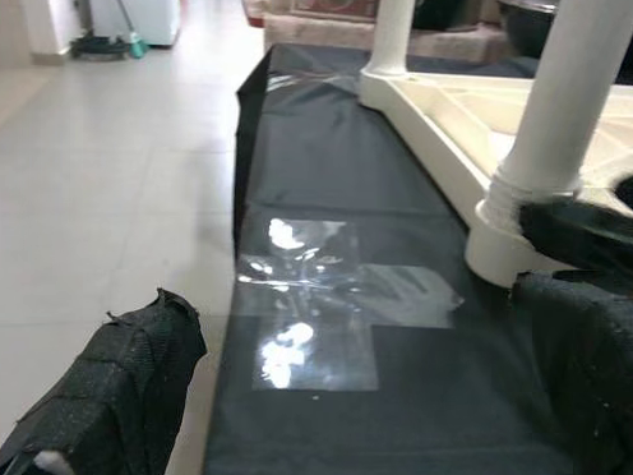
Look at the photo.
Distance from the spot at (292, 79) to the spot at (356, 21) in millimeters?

530

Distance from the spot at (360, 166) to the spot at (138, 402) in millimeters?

362

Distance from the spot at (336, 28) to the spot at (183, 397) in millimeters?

1058

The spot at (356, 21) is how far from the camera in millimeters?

1070

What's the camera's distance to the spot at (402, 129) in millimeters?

486

